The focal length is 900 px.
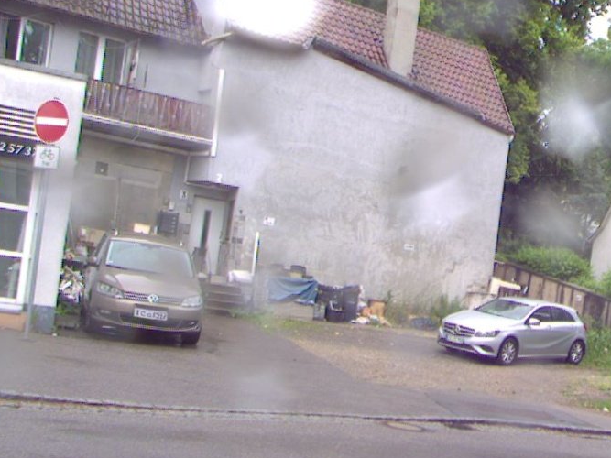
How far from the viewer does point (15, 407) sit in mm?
9057

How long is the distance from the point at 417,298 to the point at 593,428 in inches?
533

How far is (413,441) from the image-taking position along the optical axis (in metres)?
10.3

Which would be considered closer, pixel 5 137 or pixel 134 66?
pixel 5 137

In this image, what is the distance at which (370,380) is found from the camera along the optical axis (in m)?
15.5

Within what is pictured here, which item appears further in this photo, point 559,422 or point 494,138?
point 494,138

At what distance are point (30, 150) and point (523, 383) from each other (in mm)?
9692

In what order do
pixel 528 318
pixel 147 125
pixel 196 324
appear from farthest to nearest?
pixel 147 125
pixel 528 318
pixel 196 324

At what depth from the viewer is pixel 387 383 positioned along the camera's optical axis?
51.0ft

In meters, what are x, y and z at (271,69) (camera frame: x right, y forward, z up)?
(-0.80, 26.17, 4.22)

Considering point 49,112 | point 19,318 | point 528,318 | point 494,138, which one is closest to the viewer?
point 49,112

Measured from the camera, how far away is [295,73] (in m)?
26.4

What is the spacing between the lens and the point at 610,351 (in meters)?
21.9

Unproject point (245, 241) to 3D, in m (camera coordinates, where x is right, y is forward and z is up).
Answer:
(-1.57, 25.95, -0.36)

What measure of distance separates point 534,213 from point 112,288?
3850 cm

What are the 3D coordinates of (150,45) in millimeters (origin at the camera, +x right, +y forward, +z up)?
(-3994, 26270, 4726)

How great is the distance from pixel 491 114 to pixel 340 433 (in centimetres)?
2029

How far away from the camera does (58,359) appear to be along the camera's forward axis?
12451 millimetres

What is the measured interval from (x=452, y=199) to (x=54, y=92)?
1521 cm

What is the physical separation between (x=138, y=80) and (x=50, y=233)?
465 inches

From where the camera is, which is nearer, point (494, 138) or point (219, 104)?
point (219, 104)

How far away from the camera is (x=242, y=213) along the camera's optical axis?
25936 mm

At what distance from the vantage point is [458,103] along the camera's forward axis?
27.6m
